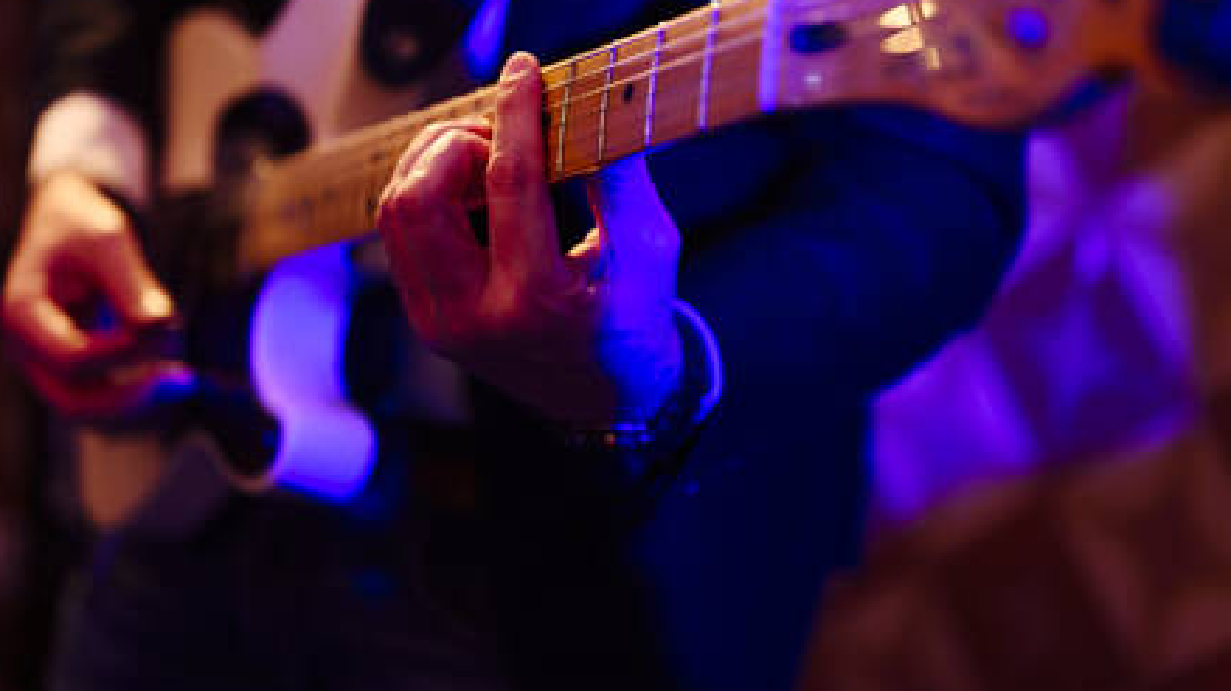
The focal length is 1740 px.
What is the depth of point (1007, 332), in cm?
135.4
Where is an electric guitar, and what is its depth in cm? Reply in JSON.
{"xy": [600, 113], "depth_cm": 71.9}
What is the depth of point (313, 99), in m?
0.991
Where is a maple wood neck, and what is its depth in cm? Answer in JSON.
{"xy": [771, 63], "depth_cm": 65.9}
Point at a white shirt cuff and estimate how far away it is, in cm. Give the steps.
Pixel: (91, 144)
Edges: (37, 122), (147, 167)
Apparent size = √((147 - 37)² + (167 - 122)²) = 119 px
Real size ≈ 7.6 cm
Depth = focal length · real size / apparent size = 1740 · 7.6 / 119 = 111.1 cm
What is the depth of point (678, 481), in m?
0.756
